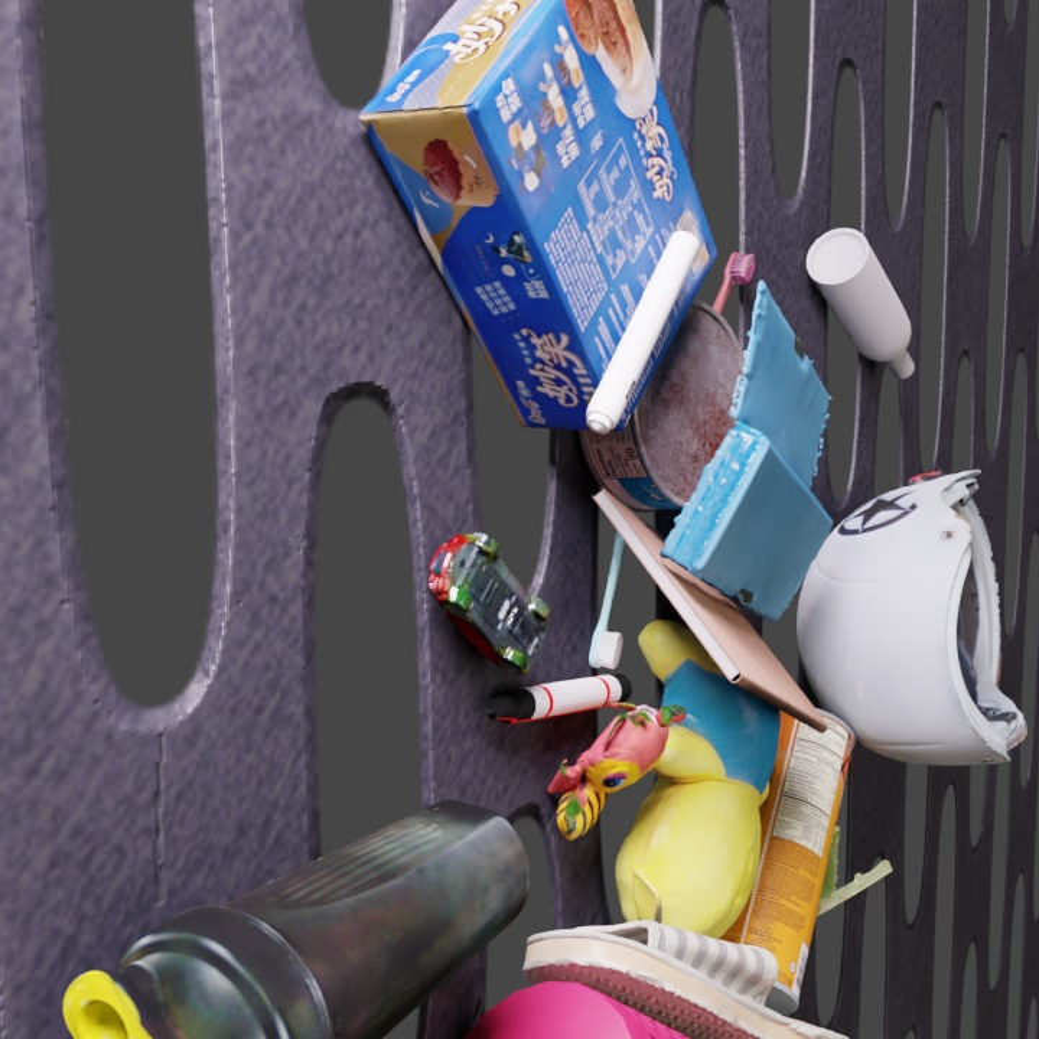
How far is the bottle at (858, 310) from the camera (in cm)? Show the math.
Edge pixels: (822, 234), (913, 373)
Physical size across the line of sight: about 14.3 cm
Apparent size = sqrt((913 - 822)^2 + (373 - 234)^2) = 166 px
Focal length: about 1320 px
Depth = focal length * physical size / apparent size = 1320 * 14.3 / 166 = 113.7 cm
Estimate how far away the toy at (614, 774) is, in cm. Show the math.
Edge pixels: (683, 707), (563, 838)
Physical size across the line of sight: about 10.6 cm
Apparent size = sqrt((683 - 563)^2 + (838 - 707)^2) = 178 px
Depth = focal length * physical size / apparent size = 1320 * 10.6 / 178 = 78.6 cm
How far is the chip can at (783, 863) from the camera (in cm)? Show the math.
Edge pixels: (833, 714), (767, 1004)
Physical size across the line of sight: about 22.2 cm
Apparent size = sqrt((833 - 767)^2 + (1004 - 714)^2) = 297 px
Depth = focal length * physical size / apparent size = 1320 * 22.2 / 297 = 98.7 cm
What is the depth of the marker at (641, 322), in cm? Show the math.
Edge pixels: (693, 233), (594, 433)
Physical size across the line of sight: about 11.8 cm
Apparent size = sqrt((693 - 594)^2 + (433 - 233)^2) = 223 px
Depth = focal length * physical size / apparent size = 1320 * 11.8 / 223 = 69.8 cm
